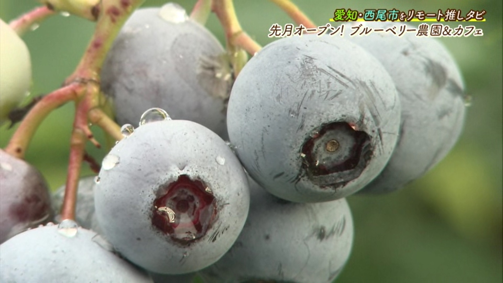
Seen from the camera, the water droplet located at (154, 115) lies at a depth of 11 cm.
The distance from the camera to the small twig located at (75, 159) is 12 cm.
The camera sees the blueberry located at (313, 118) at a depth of 10 cm.
